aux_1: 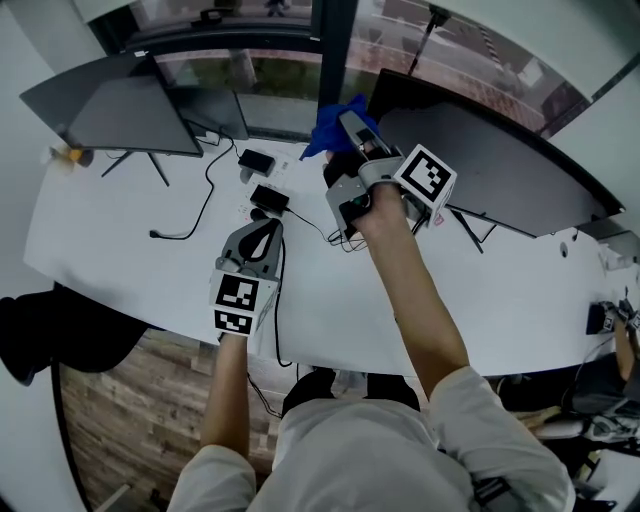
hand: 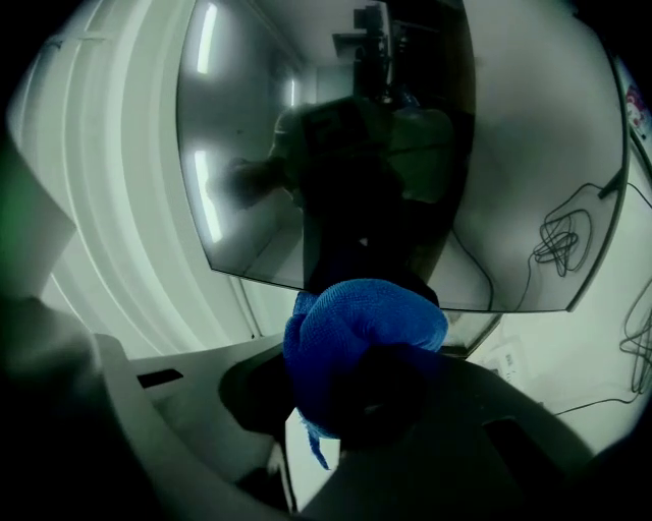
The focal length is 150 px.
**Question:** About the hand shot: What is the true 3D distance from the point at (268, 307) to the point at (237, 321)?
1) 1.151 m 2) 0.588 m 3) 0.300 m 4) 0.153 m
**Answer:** 3)

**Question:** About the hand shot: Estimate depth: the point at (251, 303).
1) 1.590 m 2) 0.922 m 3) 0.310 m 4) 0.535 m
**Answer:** 2)

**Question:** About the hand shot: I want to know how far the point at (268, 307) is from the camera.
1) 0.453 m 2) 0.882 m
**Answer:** 2)

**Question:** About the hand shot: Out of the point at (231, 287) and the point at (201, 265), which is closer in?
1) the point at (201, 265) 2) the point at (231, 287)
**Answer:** 1)

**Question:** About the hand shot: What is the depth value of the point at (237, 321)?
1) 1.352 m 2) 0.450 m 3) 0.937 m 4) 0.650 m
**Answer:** 3)

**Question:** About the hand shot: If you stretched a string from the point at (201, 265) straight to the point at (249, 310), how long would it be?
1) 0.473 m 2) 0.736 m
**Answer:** 1)

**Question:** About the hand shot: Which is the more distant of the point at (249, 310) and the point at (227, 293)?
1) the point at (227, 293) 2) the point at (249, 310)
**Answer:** 2)

